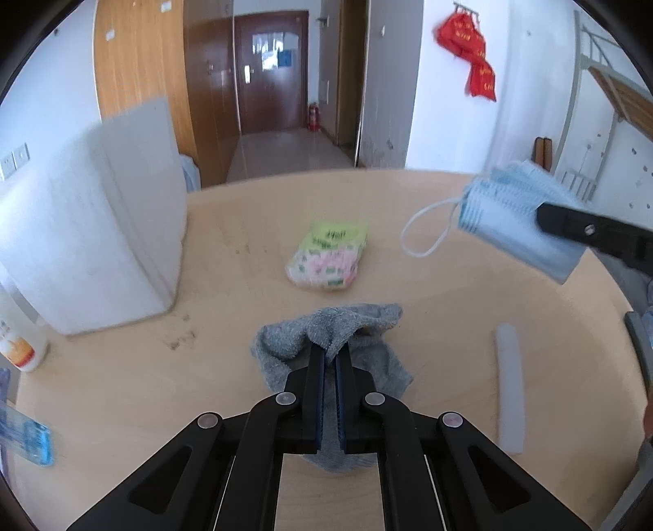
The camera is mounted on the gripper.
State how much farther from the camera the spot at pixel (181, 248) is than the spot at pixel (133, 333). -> 0.060 m.
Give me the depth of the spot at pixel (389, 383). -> 0.135 m.
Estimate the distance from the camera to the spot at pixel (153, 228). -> 0.160 m.
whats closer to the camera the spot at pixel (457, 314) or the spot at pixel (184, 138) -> The spot at pixel (457, 314).
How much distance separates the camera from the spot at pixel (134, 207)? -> 0.130 m.
